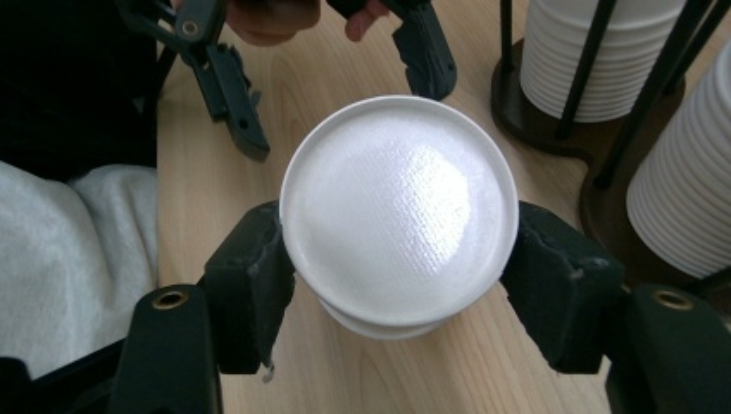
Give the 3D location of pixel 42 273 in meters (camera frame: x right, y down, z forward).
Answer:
(-0.208, 0.043, 0.240)

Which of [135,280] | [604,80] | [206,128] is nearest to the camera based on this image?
[604,80]

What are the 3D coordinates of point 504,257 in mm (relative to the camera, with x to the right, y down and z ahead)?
(30, 11, 81)

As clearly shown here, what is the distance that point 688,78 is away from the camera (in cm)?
22.9

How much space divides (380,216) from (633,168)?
18.2cm

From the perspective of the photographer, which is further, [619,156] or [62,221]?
[62,221]

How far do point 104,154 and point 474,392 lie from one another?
352 millimetres

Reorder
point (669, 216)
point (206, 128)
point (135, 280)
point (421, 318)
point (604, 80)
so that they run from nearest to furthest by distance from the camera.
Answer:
point (421, 318) → point (669, 216) → point (604, 80) → point (135, 280) → point (206, 128)

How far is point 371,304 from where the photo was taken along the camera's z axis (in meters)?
0.080

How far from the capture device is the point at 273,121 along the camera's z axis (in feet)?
1.007

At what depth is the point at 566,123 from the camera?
0.209 m

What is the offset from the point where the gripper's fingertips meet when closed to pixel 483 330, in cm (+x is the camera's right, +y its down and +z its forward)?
(5.2, 5.7, 8.0)

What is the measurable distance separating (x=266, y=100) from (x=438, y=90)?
0.671 ft

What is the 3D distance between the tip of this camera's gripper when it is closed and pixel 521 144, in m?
0.162

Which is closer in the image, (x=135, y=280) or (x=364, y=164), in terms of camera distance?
(x=364, y=164)

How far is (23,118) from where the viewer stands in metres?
0.287

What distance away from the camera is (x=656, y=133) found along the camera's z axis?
8.11 inches

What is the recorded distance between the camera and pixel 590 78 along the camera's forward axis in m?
0.192

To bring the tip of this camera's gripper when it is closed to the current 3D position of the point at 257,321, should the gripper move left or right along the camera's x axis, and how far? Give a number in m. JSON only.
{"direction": "left", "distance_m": 0.029}

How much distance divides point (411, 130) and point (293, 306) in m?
0.164

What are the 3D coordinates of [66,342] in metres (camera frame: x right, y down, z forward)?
(-0.177, 0.081, 0.220)

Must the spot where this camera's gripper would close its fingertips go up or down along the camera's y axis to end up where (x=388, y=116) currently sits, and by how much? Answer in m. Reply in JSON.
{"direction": "up", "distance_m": 0.029}

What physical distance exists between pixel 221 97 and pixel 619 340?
0.425 ft

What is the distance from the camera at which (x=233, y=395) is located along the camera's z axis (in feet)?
0.688

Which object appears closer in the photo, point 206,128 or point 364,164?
point 364,164

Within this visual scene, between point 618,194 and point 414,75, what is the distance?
12.5 centimetres

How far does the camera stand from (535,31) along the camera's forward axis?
20.0 cm
